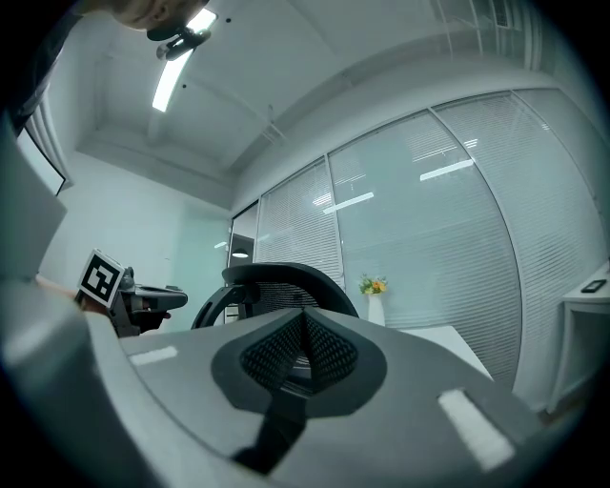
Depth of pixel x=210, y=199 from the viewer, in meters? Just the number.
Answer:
2.241
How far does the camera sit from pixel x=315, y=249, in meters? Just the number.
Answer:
1.162
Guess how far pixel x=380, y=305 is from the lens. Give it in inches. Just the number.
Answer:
27.5
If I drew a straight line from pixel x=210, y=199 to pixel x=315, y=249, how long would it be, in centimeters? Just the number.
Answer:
223.0
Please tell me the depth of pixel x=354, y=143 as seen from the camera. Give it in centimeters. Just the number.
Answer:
116.2
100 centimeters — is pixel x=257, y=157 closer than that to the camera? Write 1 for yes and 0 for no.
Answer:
0
